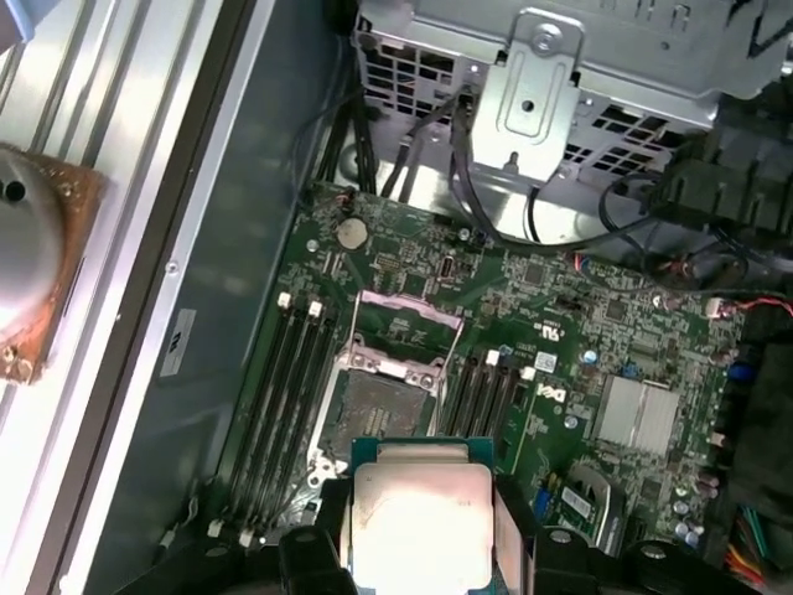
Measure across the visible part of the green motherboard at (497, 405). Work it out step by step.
Physical size ≈ 30.0 cm
Endpoints: (255, 346), (705, 456)
Size in pixels = √((705 − 255)² + (456 − 346)²) = 463 px
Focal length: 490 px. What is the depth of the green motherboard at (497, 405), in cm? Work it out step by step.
Distance = focal length × physical size ÷ size in pixels = 490 × 30.0 ÷ 463 = 31.7 cm
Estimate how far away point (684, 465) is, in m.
0.31
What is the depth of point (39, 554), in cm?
16.7
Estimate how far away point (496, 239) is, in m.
0.30
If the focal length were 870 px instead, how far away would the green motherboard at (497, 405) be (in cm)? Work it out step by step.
Distance = focal length × physical size ÷ size in pixels = 870 × 30.0 ÷ 463 = 56.4 cm
